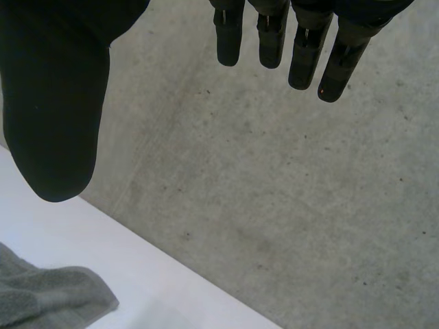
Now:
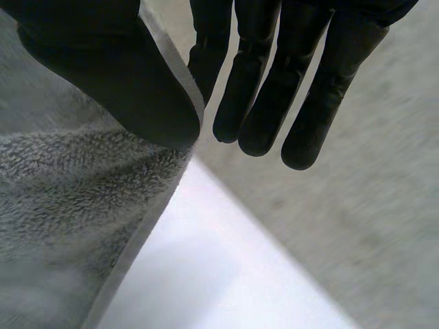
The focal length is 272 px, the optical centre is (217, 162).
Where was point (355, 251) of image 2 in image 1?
[255, 259]
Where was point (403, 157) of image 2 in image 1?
[270, 176]
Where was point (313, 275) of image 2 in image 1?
[228, 289]
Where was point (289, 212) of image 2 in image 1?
[197, 241]
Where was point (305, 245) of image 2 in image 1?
[217, 266]
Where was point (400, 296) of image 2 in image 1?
[293, 283]
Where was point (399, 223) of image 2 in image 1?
[279, 227]
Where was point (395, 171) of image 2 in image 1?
[267, 188]
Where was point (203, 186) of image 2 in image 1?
[112, 238]
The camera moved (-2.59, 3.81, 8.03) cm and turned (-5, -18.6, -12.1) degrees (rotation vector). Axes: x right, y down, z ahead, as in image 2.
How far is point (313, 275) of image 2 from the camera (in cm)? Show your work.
Same point in image 1: (228, 289)
Lens distortion: small
Corrected for the turn = (228, 289) rotated by (5, 18.6, 12.1) degrees = (292, 276)
Disparity in x = 292 - 313 = -21 px
Pixels from centre = 292 - 217 = 75 px
Depth = (focal length * move right - pixels from centre * move ahead) / disparity = (272 * (-2.59) - 75 * 8.03) / (-21) = (-704.48 - 602.25) / (-21) = -1306.73 / (-21) = 62.2 cm
